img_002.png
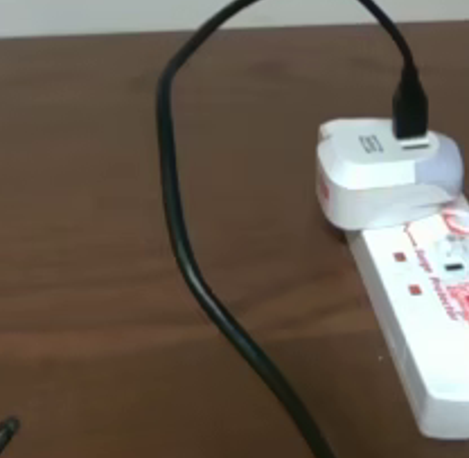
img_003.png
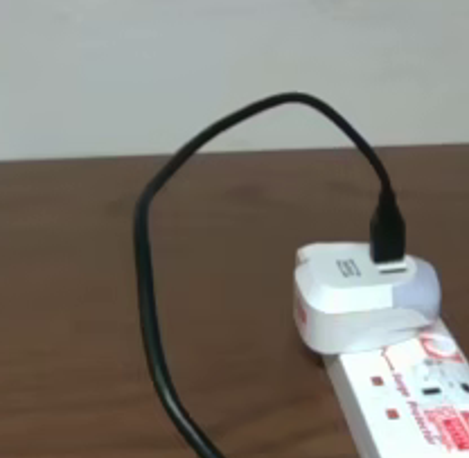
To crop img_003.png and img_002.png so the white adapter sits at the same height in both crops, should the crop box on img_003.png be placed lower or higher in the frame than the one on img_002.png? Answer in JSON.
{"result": "lower"}
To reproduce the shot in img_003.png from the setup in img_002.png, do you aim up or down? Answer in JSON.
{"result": "up"}
